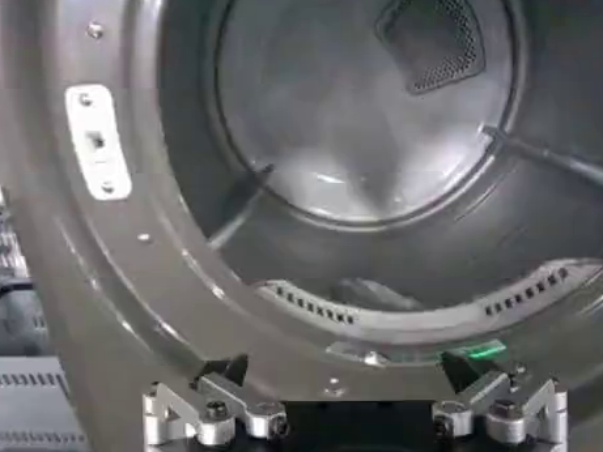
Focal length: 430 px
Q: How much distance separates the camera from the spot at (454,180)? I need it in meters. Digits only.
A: 0.062
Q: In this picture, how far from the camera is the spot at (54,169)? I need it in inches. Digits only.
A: 0.9
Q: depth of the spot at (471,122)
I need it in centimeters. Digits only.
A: 6.1
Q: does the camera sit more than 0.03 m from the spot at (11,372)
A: yes
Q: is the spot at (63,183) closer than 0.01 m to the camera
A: no
